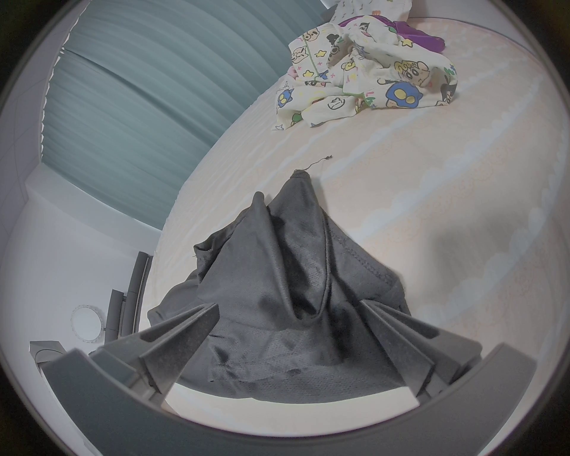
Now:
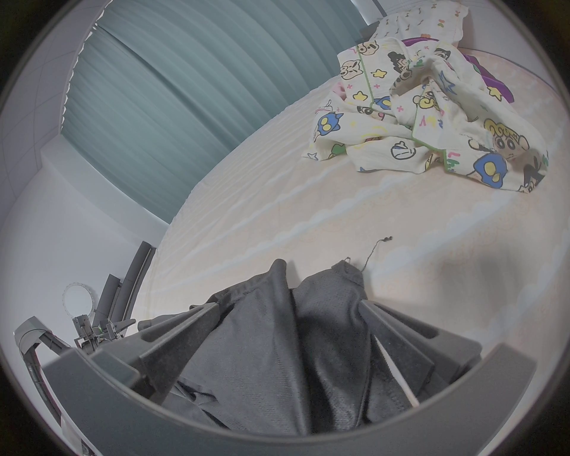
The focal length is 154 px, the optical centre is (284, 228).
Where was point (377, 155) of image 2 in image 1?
[320, 111]
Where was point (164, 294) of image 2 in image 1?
[169, 278]
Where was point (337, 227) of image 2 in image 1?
[297, 164]
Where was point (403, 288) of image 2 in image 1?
[342, 181]
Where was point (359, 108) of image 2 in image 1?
[306, 82]
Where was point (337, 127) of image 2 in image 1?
[291, 99]
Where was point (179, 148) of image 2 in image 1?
[161, 153]
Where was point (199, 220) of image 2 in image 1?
[192, 208]
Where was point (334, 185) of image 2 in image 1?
[295, 141]
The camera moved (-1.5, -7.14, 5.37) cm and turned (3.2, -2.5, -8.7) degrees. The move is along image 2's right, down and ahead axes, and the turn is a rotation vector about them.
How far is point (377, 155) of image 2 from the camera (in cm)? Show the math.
In image 1: (320, 111)
Lens distortion: too large to triangulate
Depth by eye ≈ 14.2 cm
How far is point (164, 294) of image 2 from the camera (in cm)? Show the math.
In image 1: (169, 278)
Lens distortion: too large to triangulate
Depth by eye ≈ 36.6 cm
